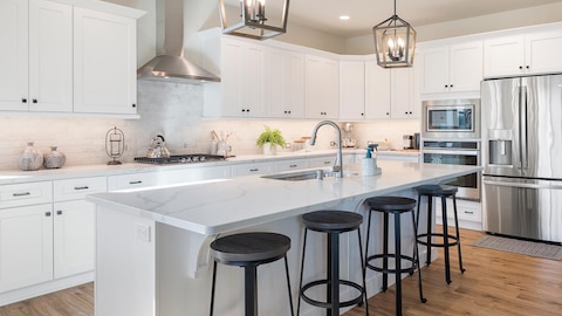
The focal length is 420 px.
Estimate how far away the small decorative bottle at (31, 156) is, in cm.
342.2
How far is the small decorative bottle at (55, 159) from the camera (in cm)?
355.9
